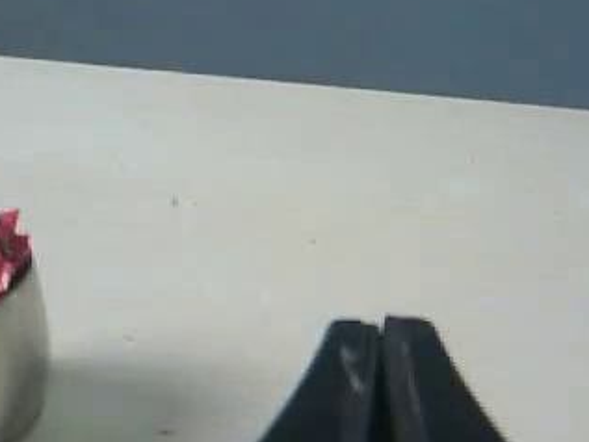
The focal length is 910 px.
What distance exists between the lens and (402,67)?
0.84 metres

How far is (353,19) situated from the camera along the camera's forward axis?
814 mm

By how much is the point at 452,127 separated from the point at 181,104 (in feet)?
0.62

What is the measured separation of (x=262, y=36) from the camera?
32.42 inches

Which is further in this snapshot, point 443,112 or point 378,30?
point 378,30

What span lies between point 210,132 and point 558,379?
0.935ft

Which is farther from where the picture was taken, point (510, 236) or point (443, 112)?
point (443, 112)

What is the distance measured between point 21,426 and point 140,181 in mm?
204

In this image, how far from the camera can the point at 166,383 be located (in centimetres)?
41.7

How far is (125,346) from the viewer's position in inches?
17.19

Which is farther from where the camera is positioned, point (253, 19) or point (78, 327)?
point (253, 19)

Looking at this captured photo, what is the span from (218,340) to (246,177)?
0.15m

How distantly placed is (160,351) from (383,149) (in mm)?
232

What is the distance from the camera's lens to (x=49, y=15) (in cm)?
82.2

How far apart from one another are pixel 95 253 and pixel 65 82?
20.2cm

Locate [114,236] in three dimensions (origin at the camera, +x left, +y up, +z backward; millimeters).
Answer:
(96, -8, -507)

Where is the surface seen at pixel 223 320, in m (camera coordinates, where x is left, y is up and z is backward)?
(0.033, -0.047, -0.454)

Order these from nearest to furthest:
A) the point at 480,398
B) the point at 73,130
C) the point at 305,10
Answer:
1. the point at 480,398
2. the point at 73,130
3. the point at 305,10

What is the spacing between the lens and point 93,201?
0.53m

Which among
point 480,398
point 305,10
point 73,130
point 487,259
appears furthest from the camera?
point 305,10

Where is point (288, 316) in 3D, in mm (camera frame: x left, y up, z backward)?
(2, -47, -457)

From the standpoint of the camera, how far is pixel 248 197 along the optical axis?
0.55 meters

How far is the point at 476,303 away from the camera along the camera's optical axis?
1.554 ft
